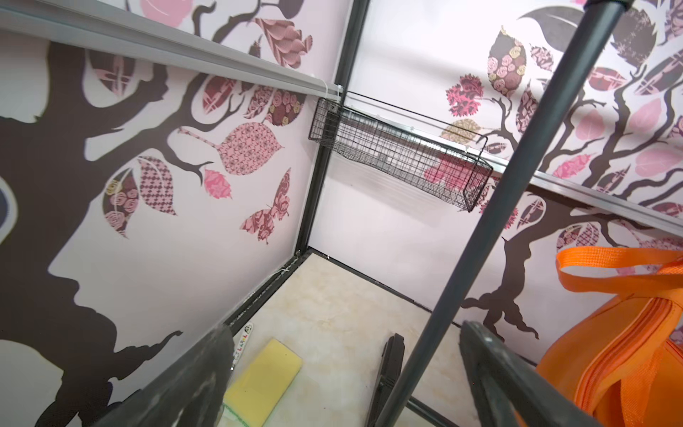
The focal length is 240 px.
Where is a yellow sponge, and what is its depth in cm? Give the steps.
Position in the image: (263, 380)
Edges: (245, 370), (280, 397)
Apparent size = √((280 − 245)² + (397 − 370)²) = 44 px
Physical size ≈ 6.9 cm
Distance = focal length × physical size / apparent size = 240 × 6.9 / 44 = 37.6 cm
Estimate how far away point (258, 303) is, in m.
0.55
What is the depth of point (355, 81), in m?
0.61
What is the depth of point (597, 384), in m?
0.19
